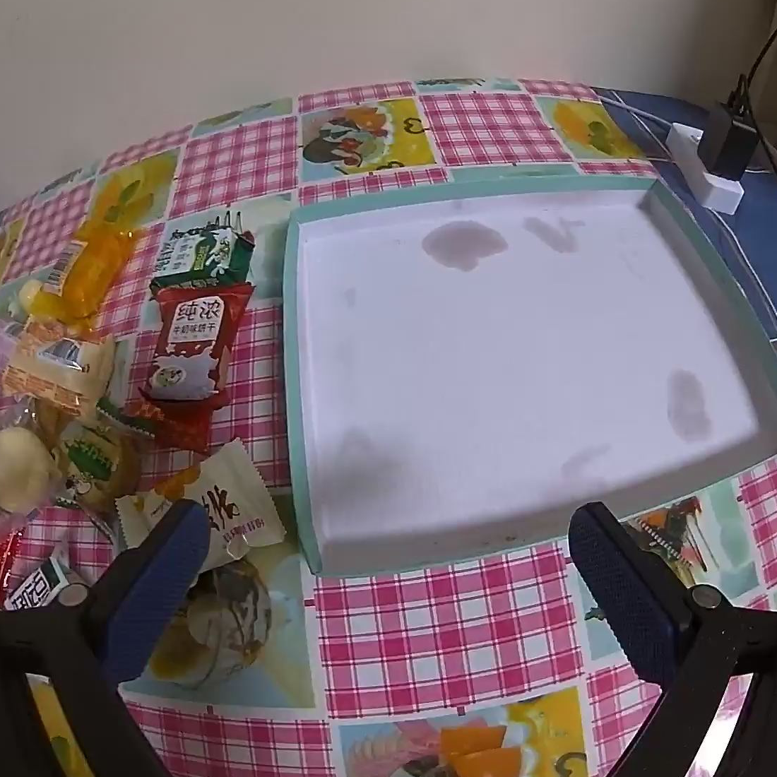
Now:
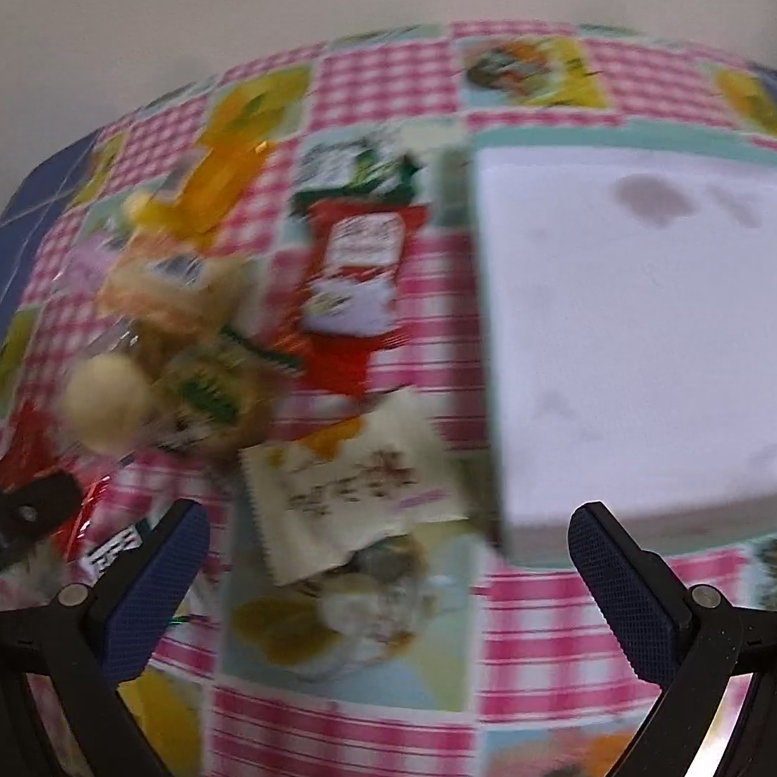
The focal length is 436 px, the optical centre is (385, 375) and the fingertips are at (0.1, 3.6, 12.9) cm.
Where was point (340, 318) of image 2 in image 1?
[175, 388]
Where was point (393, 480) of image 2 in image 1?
[223, 514]
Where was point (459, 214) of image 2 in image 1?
[280, 286]
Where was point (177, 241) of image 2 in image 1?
[63, 327]
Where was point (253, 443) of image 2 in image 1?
[123, 494]
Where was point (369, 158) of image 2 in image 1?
[208, 244]
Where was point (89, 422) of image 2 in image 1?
[1, 486]
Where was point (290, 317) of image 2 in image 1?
[145, 389]
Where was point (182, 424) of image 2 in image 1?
[70, 482]
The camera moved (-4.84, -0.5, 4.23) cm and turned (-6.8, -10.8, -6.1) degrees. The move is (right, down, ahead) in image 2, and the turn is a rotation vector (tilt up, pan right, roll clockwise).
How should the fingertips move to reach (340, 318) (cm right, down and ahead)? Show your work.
Same point in image 1: (175, 388)
Lens distortion: too large to triangulate
Depth: about 18.2 cm
Right of the camera = (x - centre x) * depth / focal length = (340 - 385) * 18.2 / 436 = -1.9 cm
Down from the camera = (y - centre y) * depth / focal length = (318 - 375) * 18.2 / 436 = -2.4 cm
From the fingertips = (right, down, depth) - fingertips = (-1.9, -2.4, 18.2) - (0.1, 3.6, 12.9) = (-2.0, -6.0, 5.3) cm
Between the fingers? no
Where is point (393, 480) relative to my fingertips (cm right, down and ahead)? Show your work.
Same point in image 1: (223, 514)
Lens distortion: too large to triangulate
Depth: about 16.5 cm
Right of the camera = (x - centre x) * depth / focal length = (393 - 385) * 16.5 / 436 = 0.3 cm
Down from the camera = (y - centre y) * depth / focal length = (480 - 375) * 16.5 / 436 = 4.0 cm
From the fingertips = (right, down, depth) - fingertips = (0.3, 4.0, 16.5) - (0.1, 3.6, 12.9) = (0.2, 0.4, 3.6) cm
Between the fingers? no
